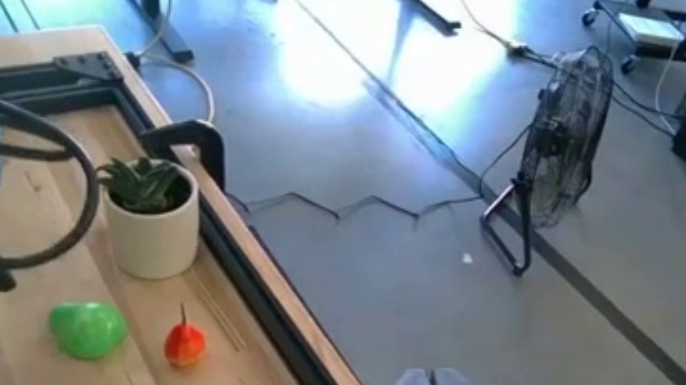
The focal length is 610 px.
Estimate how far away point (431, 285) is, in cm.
184.7
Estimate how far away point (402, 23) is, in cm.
306.7
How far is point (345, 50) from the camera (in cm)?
276.8
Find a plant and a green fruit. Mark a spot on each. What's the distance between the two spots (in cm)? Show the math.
Plant: at (150, 203), depth ≈ 50.3 cm
Green fruit: at (88, 330), depth ≈ 46.8 cm
Gap in the image plane ≈ 10.8 cm
Depth gap = 50.3 - 46.8 = 3.5 cm
Distance = √(gap in the image plane² + depth gap²) = √(10.8² + 3.5²) = 11.4 cm
